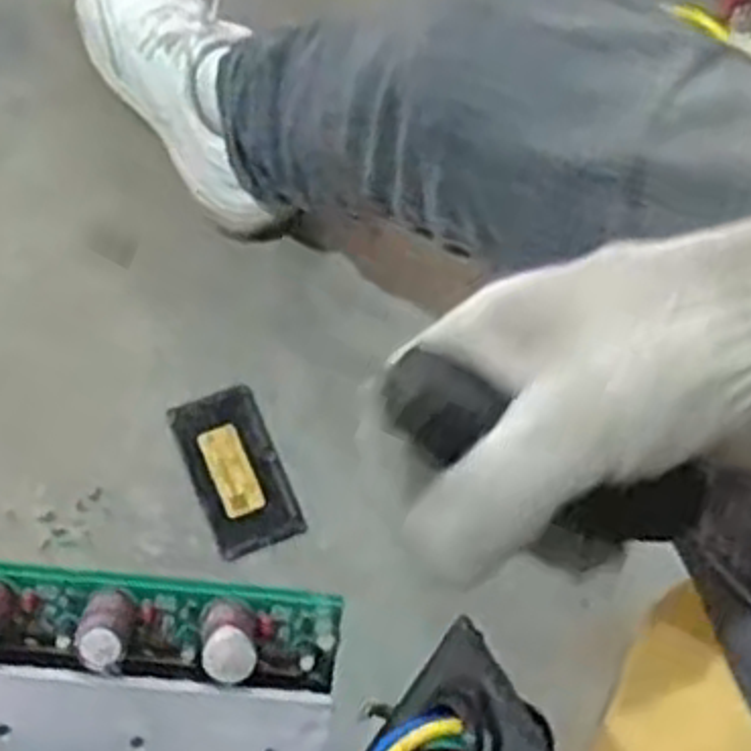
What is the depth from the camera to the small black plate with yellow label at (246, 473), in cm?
87.9
